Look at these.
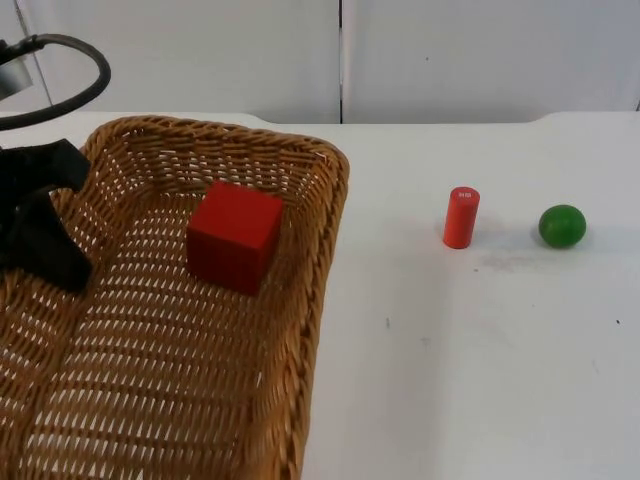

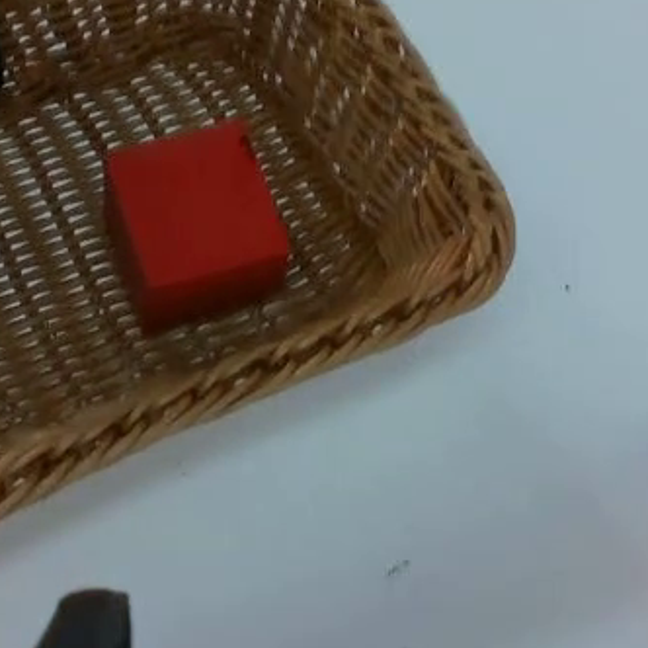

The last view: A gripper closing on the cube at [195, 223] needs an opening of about 2.7 inches.
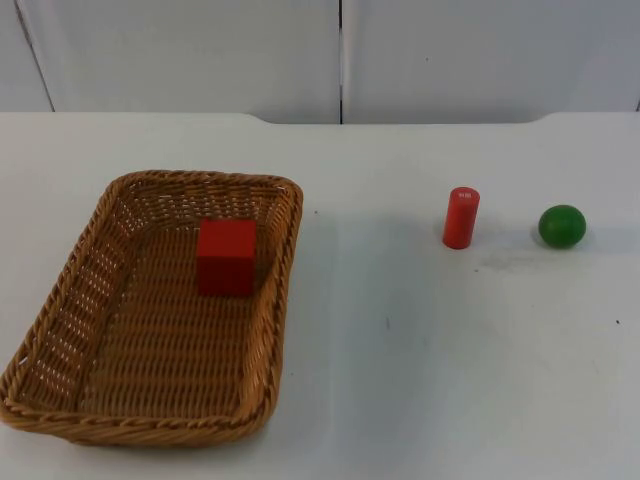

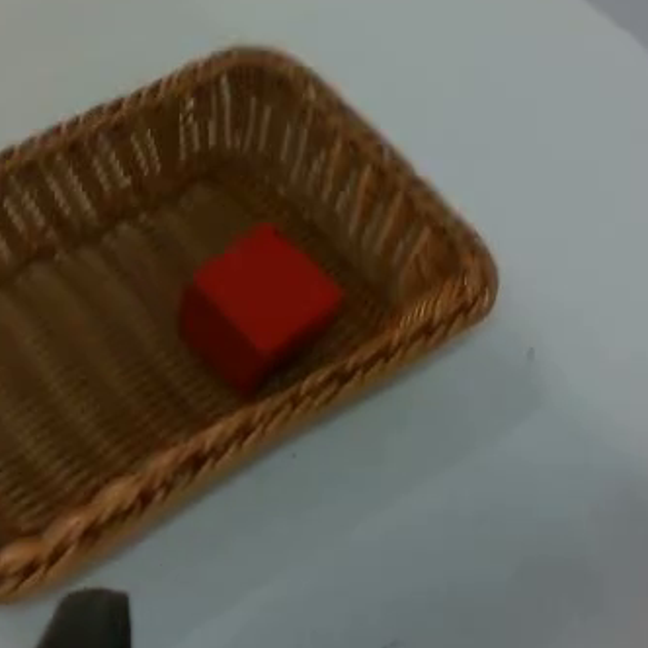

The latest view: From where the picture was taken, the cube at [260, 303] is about 20.2 inches away.
